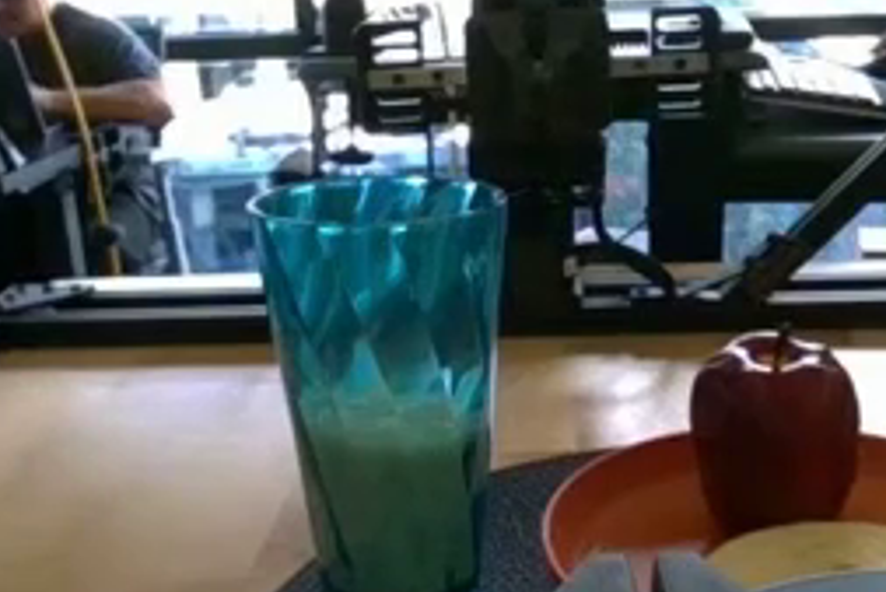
1. If I flick the close red apple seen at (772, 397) sideways toward whichever left-or-right border of the image is closest, does it go left or right?
right
2. Should the camera pan right to bring the close red apple to the centre of the shot?
yes
